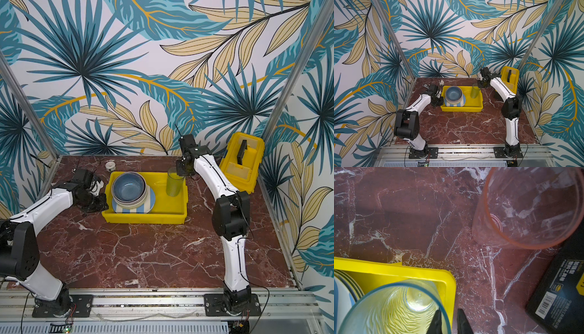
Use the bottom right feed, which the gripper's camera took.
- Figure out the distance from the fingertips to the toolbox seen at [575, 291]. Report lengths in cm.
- 19 cm.
